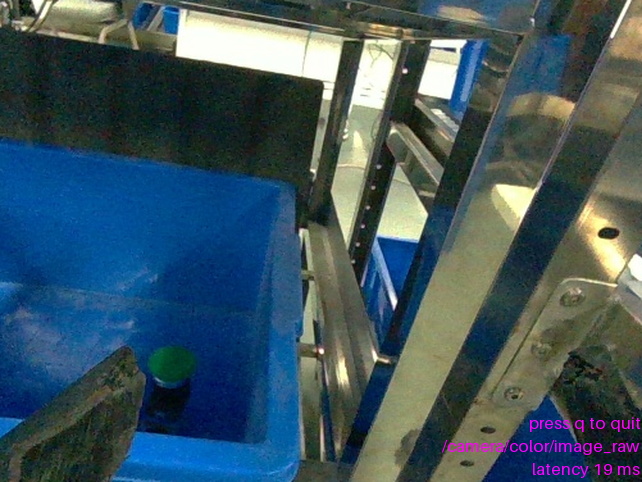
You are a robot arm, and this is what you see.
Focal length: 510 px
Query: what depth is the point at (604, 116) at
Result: The camera is 11.0 in from the point at (604, 116).
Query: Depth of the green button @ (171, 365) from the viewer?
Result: The green button @ (171, 365) sits about 16.0 in away.
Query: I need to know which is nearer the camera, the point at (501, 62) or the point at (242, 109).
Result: The point at (501, 62), I think.
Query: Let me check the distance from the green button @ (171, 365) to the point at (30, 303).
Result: approx 9.6 in
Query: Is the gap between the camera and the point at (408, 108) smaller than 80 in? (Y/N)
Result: Y.
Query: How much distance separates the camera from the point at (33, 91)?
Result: Estimated at 19.4 in.
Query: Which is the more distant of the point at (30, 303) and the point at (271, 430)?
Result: My answer is the point at (30, 303).
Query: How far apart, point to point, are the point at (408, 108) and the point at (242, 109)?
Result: That's roughly 19.2 in.
